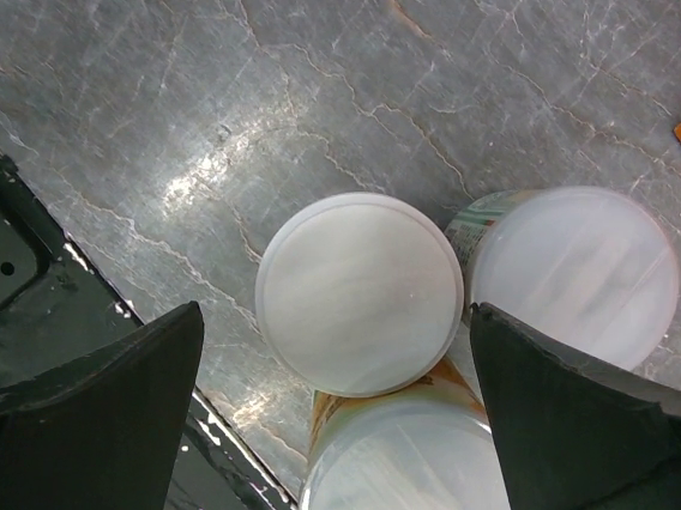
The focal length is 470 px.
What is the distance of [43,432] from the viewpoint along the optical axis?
0.228ft

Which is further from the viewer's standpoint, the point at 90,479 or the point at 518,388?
the point at 518,388

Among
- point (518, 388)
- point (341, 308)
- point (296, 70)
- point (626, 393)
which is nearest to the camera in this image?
point (626, 393)

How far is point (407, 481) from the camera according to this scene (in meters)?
0.139

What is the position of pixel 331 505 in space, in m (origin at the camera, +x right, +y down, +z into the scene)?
(-0.003, 0.078, 0.142)

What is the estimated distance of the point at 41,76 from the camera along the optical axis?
0.207 meters

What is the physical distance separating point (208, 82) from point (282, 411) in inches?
6.21

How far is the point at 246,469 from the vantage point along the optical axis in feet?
0.760

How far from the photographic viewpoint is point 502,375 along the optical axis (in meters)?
0.122

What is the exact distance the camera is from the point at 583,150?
0.213m

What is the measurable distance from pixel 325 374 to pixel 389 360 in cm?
2.1

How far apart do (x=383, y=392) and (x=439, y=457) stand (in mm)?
26

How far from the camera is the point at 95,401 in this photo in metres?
0.084

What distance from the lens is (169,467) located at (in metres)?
0.120

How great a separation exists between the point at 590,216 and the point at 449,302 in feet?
0.169

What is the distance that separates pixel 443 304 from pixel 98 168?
16.6 cm

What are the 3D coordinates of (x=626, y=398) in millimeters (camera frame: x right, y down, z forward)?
(48, 24, 77)

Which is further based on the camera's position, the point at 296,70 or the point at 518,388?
the point at 296,70

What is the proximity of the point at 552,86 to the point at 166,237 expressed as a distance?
18.8cm

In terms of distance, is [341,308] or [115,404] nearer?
[115,404]

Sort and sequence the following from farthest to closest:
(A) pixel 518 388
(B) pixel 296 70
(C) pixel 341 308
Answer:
(B) pixel 296 70 → (C) pixel 341 308 → (A) pixel 518 388

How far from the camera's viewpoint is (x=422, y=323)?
0.477 ft

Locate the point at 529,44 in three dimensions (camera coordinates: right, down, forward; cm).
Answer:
(8.3, -9.2, 20.7)
